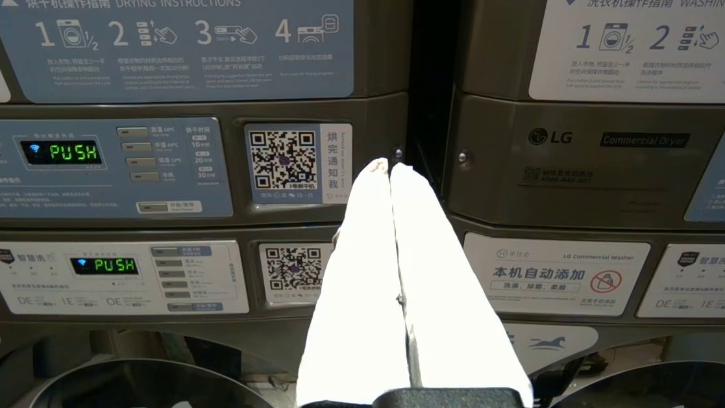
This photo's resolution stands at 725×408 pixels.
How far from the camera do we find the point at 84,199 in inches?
16.34

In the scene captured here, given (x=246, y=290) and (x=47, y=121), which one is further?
(x=246, y=290)

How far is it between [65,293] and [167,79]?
0.302 m

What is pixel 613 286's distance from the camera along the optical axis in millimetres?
479

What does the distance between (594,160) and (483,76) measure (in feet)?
0.435

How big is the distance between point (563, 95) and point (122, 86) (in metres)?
0.383

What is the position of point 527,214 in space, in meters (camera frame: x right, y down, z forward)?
(0.168, 0.011, 0.439)

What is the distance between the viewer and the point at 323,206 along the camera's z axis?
0.439m

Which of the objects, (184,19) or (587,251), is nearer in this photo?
(184,19)

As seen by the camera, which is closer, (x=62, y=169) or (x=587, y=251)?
(x=62, y=169)

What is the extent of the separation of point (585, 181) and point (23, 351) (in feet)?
2.375

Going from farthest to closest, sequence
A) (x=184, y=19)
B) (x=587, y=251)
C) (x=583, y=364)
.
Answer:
1. (x=583, y=364)
2. (x=587, y=251)
3. (x=184, y=19)

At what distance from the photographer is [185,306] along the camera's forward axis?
1.616 ft

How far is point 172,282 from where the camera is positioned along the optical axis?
1.549 feet

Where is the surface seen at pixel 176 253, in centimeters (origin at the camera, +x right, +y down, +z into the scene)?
(-20.1, 5.4, 45.2)

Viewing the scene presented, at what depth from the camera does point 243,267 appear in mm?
471

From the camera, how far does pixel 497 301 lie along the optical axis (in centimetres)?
50.0

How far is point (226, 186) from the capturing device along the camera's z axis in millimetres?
414

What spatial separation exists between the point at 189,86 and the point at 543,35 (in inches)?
11.88

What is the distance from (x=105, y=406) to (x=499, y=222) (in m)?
0.637

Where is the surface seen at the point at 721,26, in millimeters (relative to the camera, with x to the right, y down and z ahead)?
(283, -140, 344)

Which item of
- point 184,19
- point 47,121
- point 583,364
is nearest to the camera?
point 184,19

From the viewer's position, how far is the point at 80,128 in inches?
14.82
